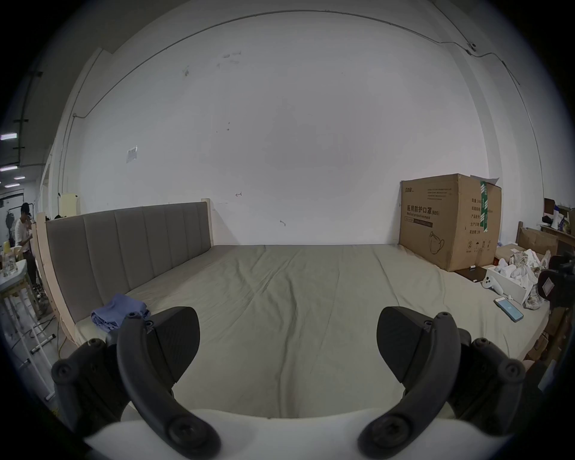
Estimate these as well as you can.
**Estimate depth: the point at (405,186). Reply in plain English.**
The range from the camera to the point at (405,186) is 107.8 cm.

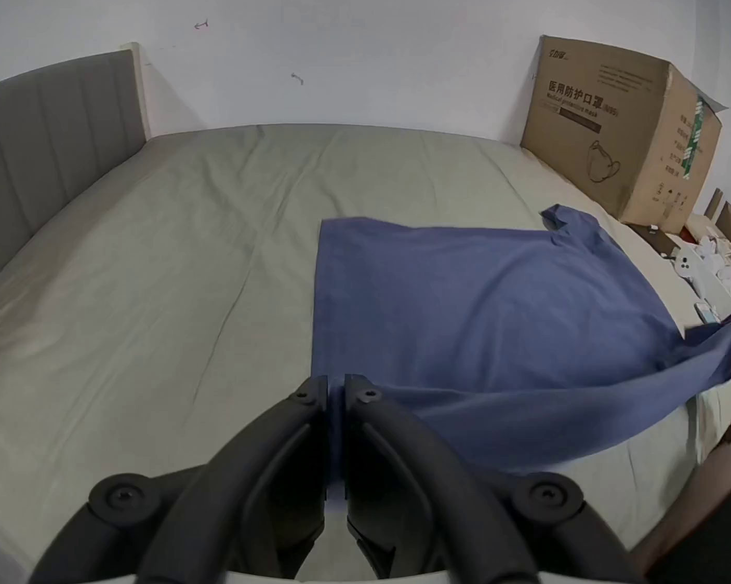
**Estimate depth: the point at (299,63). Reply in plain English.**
The range from the camera to the point at (299,63) is 77.1 cm.

